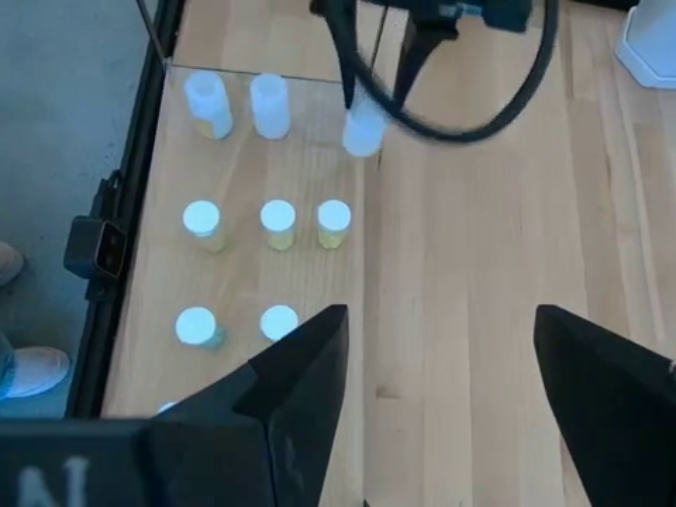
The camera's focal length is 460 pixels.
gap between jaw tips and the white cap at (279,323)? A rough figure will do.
About 0.25 metres.
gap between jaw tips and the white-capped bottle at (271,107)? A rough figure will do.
About 0.34 metres.
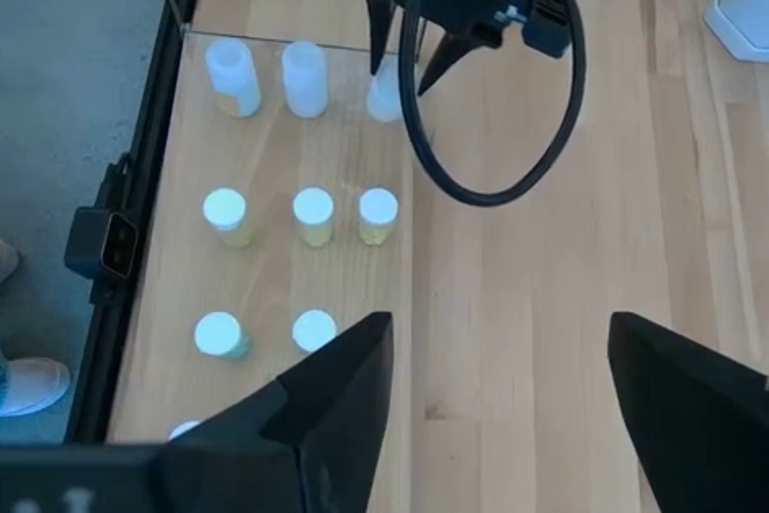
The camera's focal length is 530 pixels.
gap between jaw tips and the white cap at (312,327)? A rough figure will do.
About 0.25 metres.
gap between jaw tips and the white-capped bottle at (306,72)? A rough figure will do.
About 0.34 metres.
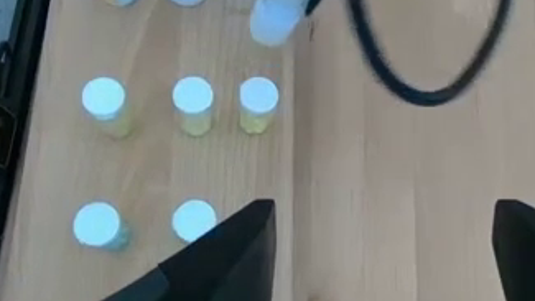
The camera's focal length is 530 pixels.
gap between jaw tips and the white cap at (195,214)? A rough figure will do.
About 0.25 metres.
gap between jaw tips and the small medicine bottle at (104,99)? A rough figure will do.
About 0.29 metres.
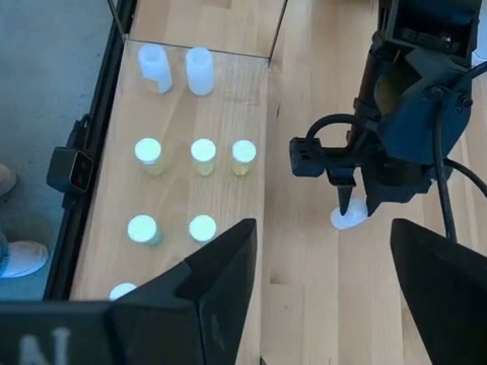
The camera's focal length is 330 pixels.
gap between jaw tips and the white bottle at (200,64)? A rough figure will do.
About 0.34 metres.
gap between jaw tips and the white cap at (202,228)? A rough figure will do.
About 0.25 metres.
